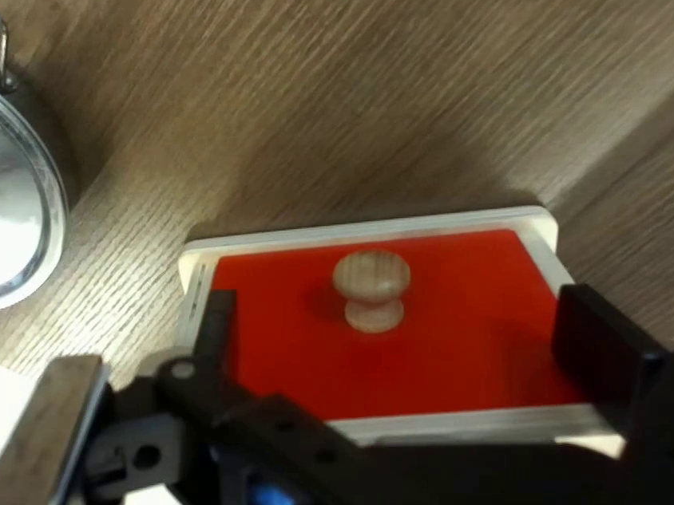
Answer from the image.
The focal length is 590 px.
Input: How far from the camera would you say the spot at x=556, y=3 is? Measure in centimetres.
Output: 19.8 centimetres
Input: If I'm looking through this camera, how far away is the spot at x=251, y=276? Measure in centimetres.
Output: 21.5 centimetres
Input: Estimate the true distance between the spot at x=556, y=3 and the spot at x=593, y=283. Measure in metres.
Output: 0.121 metres
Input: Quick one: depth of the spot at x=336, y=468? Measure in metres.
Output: 0.081 metres
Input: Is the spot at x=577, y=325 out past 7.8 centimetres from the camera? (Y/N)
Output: Y
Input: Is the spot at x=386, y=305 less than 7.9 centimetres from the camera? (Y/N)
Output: N
